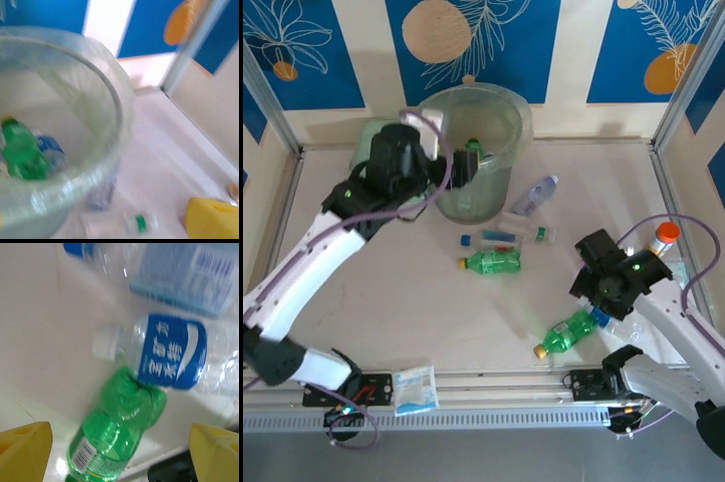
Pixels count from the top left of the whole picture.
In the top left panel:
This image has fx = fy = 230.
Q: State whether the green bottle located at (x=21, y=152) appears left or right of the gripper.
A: left
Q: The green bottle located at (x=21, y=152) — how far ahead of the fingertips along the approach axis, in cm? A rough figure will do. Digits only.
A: 24
